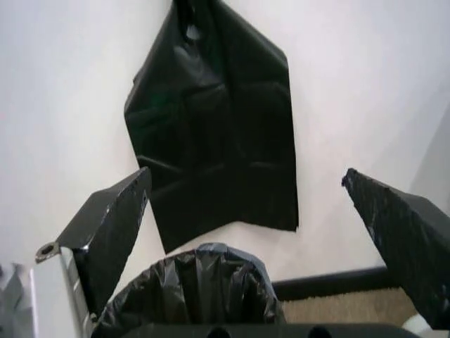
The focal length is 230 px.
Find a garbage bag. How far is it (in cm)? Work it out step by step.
Pixel: (208, 110)
Edges: (128, 129), (291, 115)
Apparent span = sqrt((291 - 128)^2 + (129 - 115)^2) = 164 px
Physical span ≈ 29.4 cm
Distance = focal length * physical span / apparent span = 230 * 29.4 / 164 = 41.2 cm
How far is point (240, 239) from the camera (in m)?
0.545
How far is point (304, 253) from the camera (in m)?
0.553
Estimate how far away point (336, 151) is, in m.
0.461
